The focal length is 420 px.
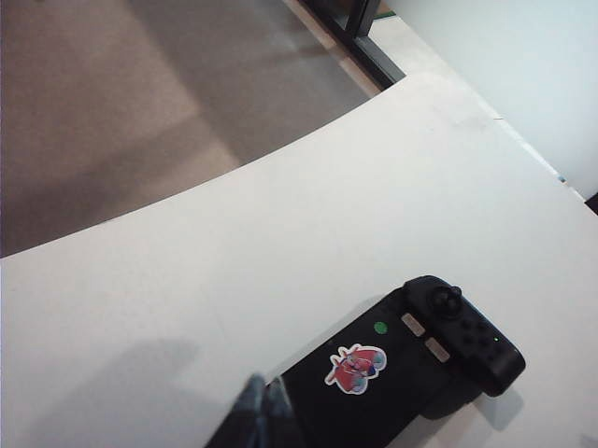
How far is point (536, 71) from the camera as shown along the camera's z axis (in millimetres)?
1050

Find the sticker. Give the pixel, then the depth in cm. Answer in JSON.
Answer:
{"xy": [355, 367], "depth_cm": 31.0}

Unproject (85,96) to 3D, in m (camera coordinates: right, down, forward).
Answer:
(-0.605, -0.352, 1.167)

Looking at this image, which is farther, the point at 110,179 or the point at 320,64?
the point at 320,64

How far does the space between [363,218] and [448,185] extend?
120mm

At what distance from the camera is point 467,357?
324 mm

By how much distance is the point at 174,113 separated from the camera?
1.212m

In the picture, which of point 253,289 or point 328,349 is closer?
point 328,349

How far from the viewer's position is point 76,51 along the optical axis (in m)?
1.237

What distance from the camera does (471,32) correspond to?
3.765 ft

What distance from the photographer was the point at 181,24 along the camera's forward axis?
4.615 feet

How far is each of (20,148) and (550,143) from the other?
132.7 cm

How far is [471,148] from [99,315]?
16.96 inches

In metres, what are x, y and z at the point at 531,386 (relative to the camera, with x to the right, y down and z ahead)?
(0.195, 0.141, 0.370)

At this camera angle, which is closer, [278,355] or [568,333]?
[278,355]

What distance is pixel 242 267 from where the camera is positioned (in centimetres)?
36.0

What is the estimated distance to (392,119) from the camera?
50.5 centimetres

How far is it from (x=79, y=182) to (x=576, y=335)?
1043mm
